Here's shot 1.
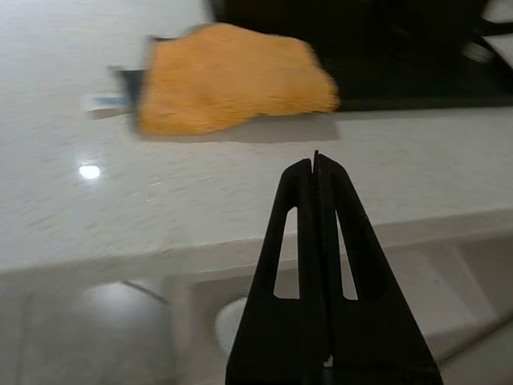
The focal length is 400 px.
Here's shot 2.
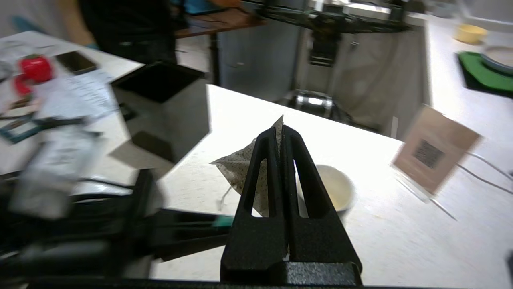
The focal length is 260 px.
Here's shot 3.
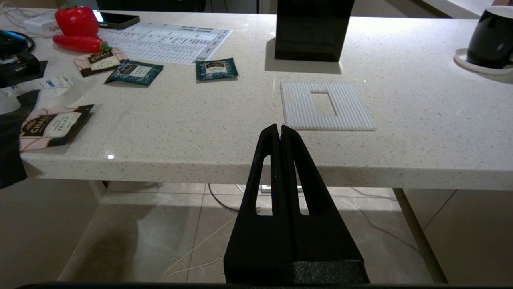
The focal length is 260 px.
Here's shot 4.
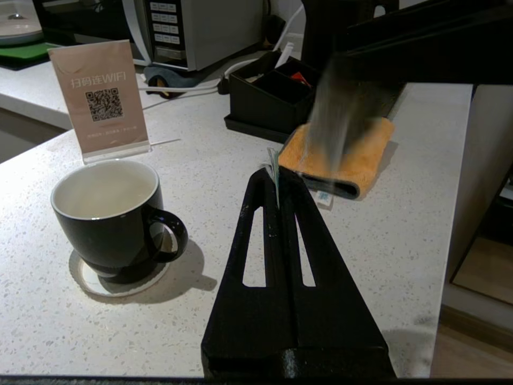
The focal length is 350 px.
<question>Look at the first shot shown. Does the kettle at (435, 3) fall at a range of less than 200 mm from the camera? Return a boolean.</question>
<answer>false</answer>
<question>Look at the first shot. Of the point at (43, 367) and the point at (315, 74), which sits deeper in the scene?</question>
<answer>the point at (43, 367)</answer>
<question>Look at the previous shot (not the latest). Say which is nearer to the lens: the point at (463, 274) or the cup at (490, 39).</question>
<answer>the cup at (490, 39)</answer>
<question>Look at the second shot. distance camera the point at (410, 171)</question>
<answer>511 mm</answer>
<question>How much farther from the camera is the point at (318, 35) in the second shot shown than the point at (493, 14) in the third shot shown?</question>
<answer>692 mm</answer>
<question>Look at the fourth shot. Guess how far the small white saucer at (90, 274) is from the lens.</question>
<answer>338 mm</answer>
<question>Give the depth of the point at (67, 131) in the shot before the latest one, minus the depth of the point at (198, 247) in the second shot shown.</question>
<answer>131 mm</answer>
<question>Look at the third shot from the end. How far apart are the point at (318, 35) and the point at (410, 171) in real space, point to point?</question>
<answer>854 mm</answer>
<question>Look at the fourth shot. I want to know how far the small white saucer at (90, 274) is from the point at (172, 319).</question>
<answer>101 mm</answer>
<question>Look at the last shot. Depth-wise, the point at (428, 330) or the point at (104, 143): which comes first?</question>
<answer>the point at (428, 330)</answer>
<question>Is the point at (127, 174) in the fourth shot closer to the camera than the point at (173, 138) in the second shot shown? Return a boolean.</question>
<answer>true</answer>
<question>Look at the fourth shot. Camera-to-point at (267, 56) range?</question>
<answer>620 mm</answer>
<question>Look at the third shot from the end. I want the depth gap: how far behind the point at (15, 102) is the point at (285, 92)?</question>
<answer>994 mm</answer>
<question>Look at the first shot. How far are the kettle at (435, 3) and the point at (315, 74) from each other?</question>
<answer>177 mm</answer>
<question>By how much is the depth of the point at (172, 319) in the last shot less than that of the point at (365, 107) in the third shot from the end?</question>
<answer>1278 mm</answer>
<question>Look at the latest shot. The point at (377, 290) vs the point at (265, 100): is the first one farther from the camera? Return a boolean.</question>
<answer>false</answer>
